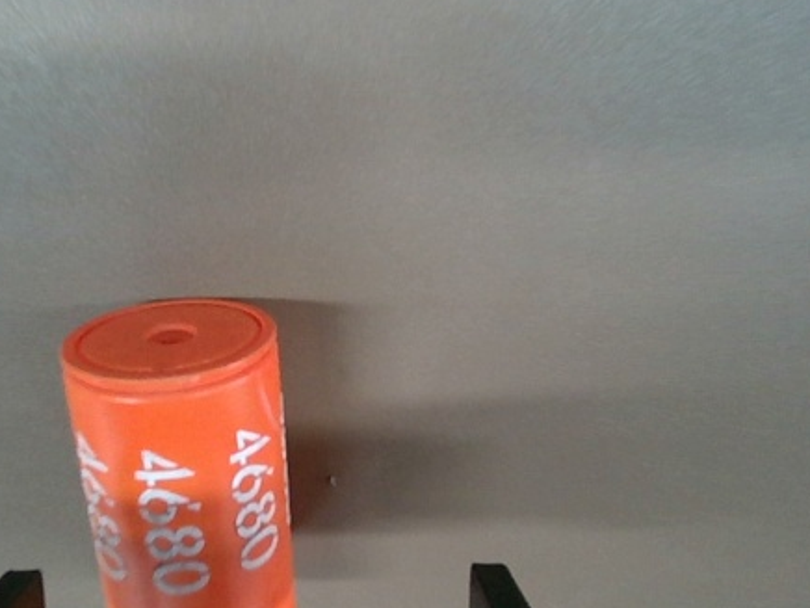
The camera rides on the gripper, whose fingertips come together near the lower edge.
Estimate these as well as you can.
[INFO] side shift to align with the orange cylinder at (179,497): left by 15 millimetres
